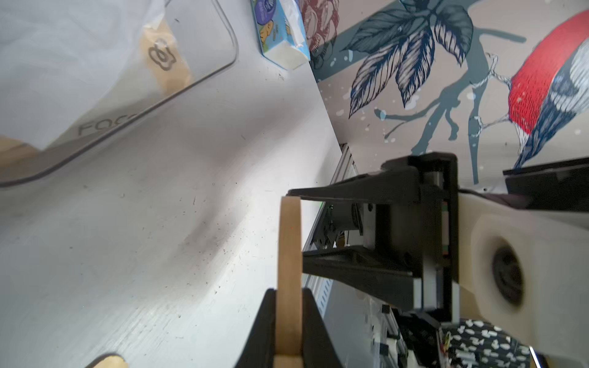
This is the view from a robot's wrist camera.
Guess how far the spot at pixel (x=265, y=180) is from the lens. Report lengths in centimeters. No need to be exact. Return JSON. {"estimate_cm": 35}
I'm wondering how far the spot at pixel (x=265, y=180) is from the spot at pixel (x=69, y=350). Report lengths in centimeters. No need to be exact. Return JSON. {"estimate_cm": 26}
Camera-to-spot at pixel (x=45, y=220) range (centimeters)? No need to be exact. Return JSON. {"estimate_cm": 14}
